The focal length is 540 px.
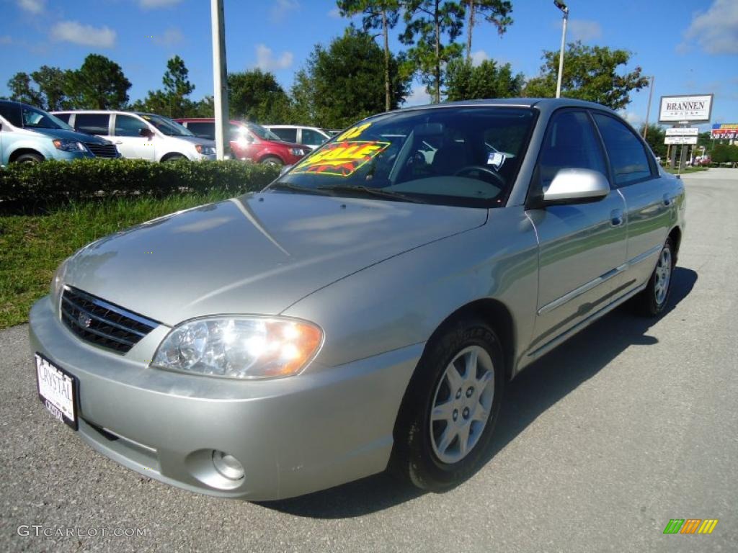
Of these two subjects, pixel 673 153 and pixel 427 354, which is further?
pixel 673 153

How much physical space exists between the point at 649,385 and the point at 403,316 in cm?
209

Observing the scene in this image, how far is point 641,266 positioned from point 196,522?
3221mm

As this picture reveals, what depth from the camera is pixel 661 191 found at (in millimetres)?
3953

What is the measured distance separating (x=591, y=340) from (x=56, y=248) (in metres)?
5.19

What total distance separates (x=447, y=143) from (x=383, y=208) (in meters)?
0.70

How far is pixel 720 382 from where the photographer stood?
3188mm

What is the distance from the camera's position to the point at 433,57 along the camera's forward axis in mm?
27766

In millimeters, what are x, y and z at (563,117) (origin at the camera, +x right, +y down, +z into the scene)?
(1115, -916, 3098)

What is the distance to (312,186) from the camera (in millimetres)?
2982

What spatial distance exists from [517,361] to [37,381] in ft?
6.60

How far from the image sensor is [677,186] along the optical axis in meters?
4.42

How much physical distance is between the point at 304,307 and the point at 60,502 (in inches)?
50.5

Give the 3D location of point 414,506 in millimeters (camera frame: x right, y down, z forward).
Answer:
(175, 878, 2059)

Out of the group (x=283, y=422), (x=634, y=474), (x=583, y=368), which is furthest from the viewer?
(x=583, y=368)

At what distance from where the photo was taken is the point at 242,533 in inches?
75.0

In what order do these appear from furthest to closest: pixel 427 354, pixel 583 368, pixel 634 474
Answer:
pixel 583 368 → pixel 634 474 → pixel 427 354

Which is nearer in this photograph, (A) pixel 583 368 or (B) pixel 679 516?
(B) pixel 679 516

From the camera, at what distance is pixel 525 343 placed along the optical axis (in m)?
2.49

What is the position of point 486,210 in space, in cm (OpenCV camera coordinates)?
(52, -29, 240)

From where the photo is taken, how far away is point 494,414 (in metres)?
2.38

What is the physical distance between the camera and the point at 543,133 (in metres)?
2.81

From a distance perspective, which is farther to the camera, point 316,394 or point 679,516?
point 679,516
